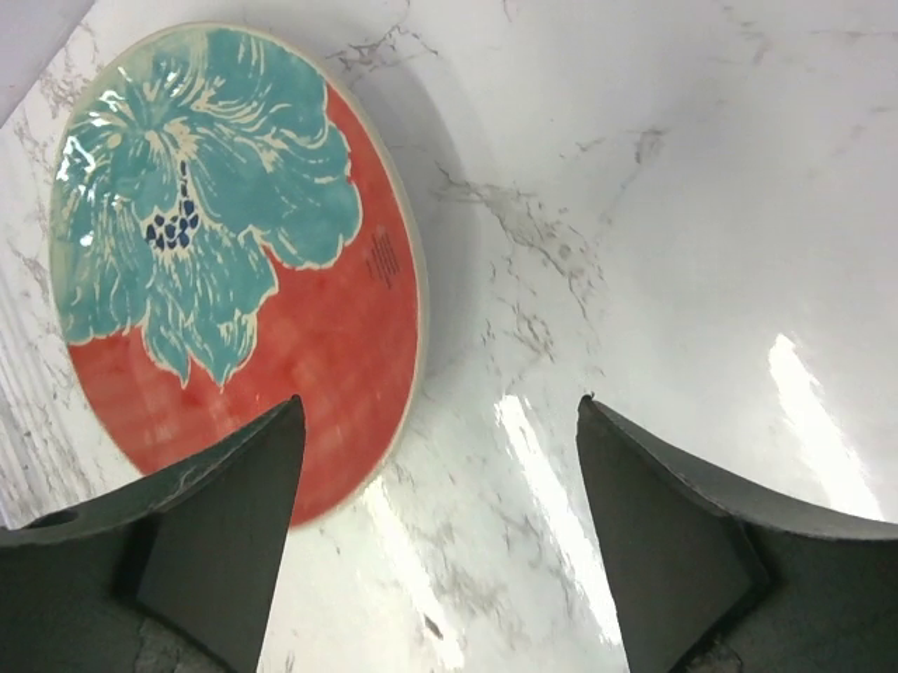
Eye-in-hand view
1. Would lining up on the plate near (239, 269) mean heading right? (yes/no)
No.
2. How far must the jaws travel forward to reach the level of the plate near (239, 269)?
4.0 inches.
